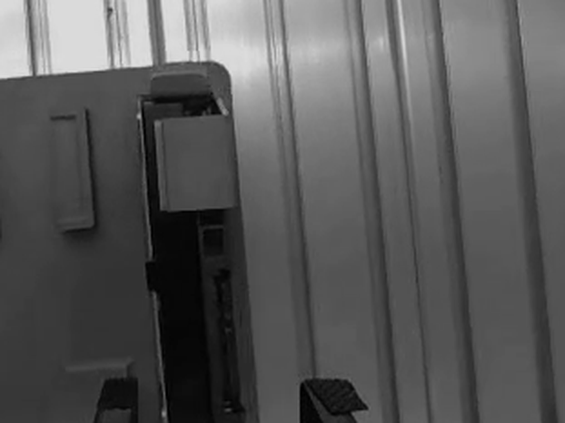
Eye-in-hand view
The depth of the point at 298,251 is 14.7 inches.
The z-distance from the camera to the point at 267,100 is 14.2 inches.
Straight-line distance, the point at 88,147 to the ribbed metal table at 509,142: 8.3 inches.
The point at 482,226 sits 15.1 inches from the camera.
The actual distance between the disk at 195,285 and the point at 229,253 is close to 0.5 inches.
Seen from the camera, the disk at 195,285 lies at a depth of 8.2 inches.
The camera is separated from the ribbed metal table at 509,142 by 15.1 inches.
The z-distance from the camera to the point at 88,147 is 13.1 inches.
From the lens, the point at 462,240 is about 15.1 inches away.
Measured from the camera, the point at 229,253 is 8.2 inches away.
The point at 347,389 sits 6.2 inches from the camera.
